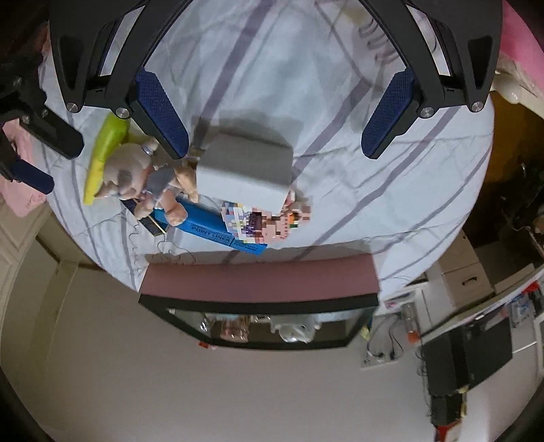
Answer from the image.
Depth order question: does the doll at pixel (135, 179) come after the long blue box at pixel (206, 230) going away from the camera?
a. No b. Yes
a.
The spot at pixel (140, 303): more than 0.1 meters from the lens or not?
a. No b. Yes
b.
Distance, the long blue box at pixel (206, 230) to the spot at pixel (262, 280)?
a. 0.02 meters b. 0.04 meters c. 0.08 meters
c.
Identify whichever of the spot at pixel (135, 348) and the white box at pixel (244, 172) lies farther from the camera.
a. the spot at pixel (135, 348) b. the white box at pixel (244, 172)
a.
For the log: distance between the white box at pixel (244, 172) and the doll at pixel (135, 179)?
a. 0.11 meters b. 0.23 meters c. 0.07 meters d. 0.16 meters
c.
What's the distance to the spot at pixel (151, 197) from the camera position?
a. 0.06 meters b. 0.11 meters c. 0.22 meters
b.
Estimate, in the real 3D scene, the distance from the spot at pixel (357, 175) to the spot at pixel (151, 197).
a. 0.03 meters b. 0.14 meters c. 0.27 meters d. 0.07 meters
b.
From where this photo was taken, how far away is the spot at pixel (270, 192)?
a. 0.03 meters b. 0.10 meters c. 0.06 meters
b.
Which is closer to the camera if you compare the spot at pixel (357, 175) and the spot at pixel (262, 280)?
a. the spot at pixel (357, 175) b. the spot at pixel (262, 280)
a.
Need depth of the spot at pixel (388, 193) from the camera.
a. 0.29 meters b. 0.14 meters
b.
